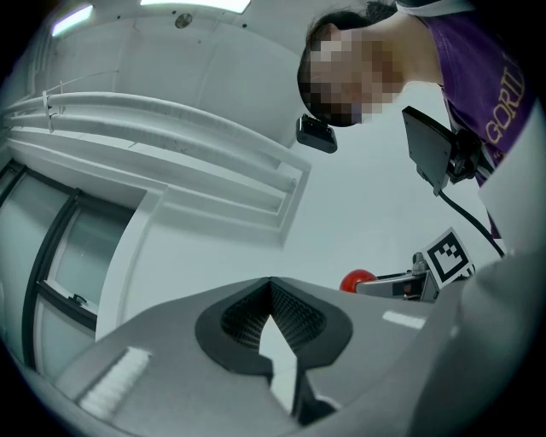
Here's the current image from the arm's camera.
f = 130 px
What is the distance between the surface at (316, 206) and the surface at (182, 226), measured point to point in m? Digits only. 0.868
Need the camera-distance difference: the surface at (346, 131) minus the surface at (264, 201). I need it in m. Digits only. -0.502
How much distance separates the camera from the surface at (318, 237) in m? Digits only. 0.719
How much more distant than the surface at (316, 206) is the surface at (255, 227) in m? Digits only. 0.210
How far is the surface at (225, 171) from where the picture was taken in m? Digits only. 0.980
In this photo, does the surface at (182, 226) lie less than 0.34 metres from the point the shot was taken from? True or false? False
